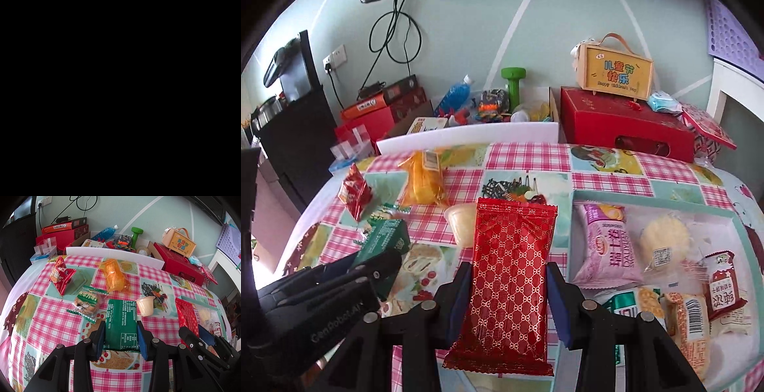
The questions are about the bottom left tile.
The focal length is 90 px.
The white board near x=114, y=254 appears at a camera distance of 30.9 centimetres.
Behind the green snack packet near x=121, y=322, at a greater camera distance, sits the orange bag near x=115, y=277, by 9.0 centimetres.
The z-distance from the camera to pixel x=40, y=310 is 15.7 centimetres.
